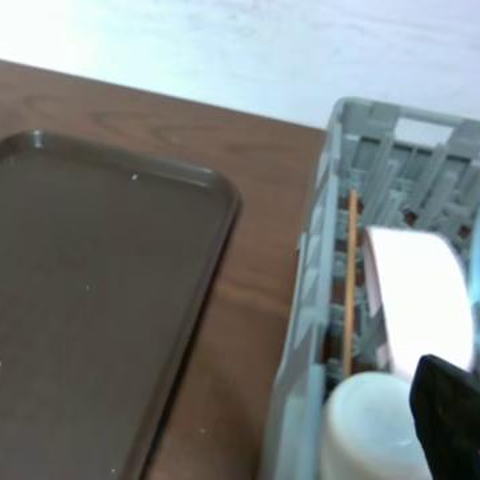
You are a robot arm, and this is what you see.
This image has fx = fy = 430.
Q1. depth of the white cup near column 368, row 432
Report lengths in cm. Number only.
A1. 20.7

